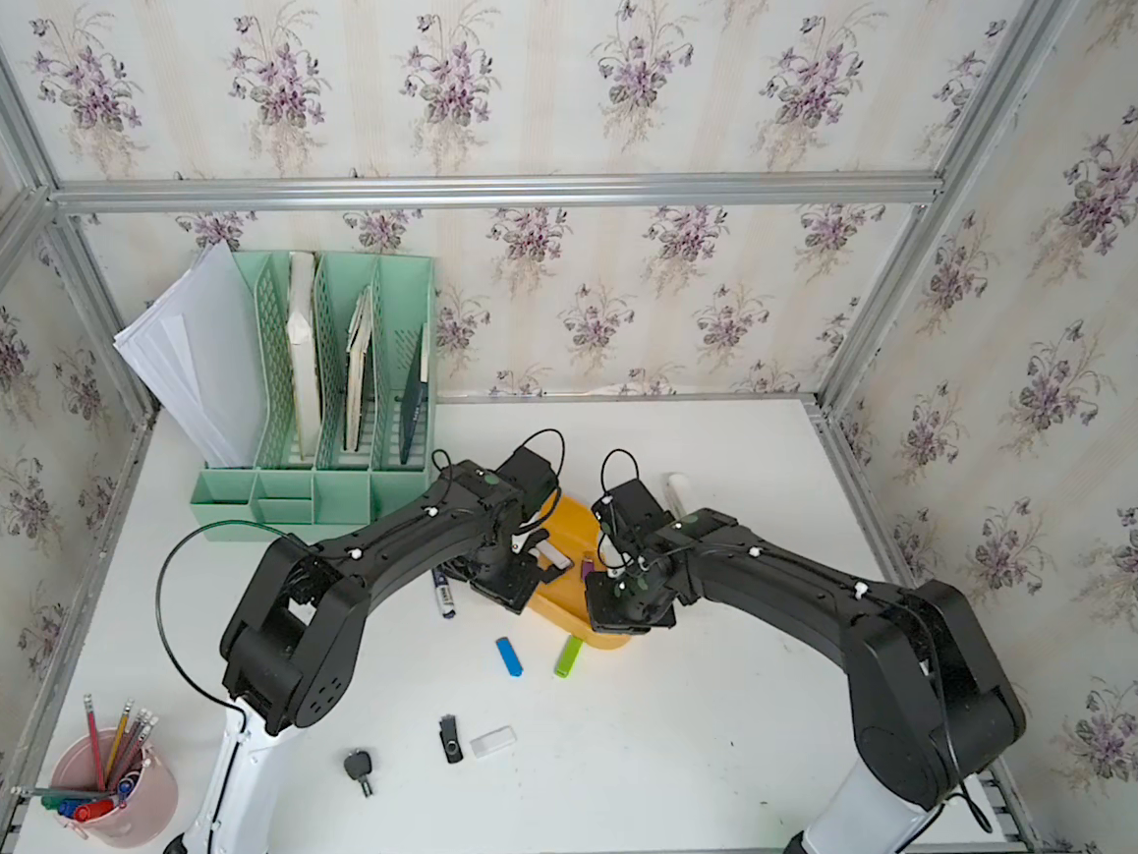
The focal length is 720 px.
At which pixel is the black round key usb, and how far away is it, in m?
(357, 766), 0.815 m
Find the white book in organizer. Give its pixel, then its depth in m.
(308, 432), 1.075 m
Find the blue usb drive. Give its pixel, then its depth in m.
(504, 645), 0.945 m
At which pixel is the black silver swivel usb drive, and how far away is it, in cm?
(448, 727), 87.3 cm
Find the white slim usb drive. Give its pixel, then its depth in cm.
(551, 725), 88.2 cm
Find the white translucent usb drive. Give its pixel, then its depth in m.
(496, 738), 0.867 m
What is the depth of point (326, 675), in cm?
52.9
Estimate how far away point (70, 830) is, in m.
0.720
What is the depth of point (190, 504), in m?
0.991
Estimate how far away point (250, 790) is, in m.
0.589
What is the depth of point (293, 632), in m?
0.559
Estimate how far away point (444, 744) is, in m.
0.858
